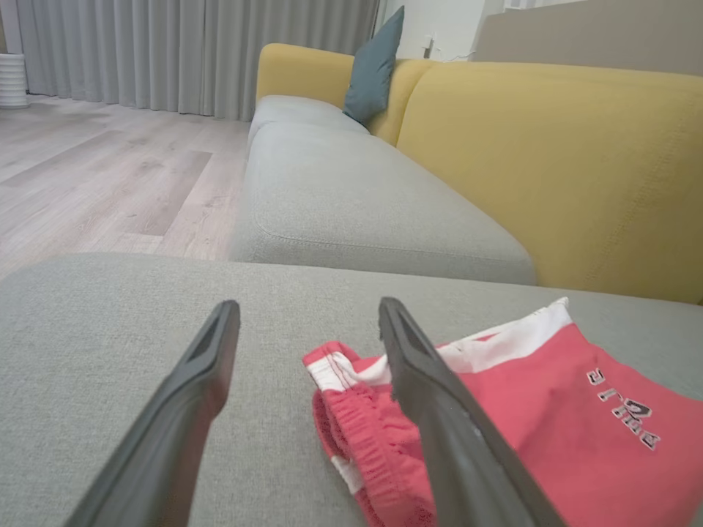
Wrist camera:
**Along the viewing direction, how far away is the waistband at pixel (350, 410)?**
Its depth is about 179mm.

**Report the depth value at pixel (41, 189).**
Pixel (41, 189) sits about 1264mm away.

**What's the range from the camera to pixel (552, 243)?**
I'd say 733mm.

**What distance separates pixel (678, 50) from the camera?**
Maybe 849mm.

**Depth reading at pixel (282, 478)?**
About 189mm.

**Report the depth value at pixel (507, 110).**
Roughly 921mm from the viewpoint.

